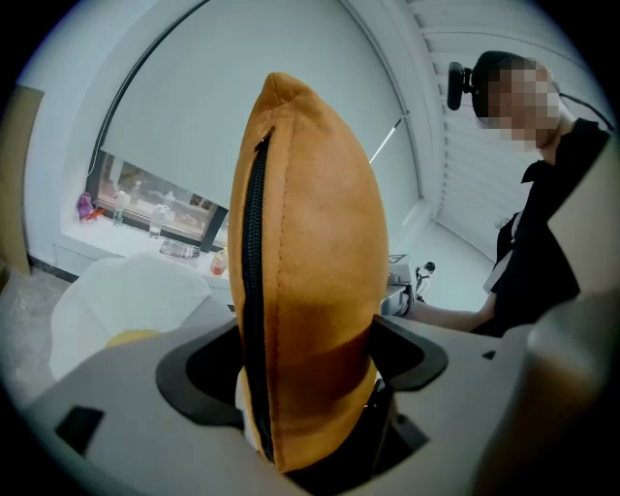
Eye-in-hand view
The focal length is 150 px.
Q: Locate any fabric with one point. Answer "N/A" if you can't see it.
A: x=310, y=368
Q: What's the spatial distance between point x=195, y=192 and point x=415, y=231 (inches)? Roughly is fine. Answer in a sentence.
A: The Euclidean distance from point x=195, y=192 to point x=415, y=231 measures 129 in.
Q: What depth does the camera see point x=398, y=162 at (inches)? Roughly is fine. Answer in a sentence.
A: The camera sees point x=398, y=162 at a depth of 57 in.
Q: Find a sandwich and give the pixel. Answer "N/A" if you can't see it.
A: N/A
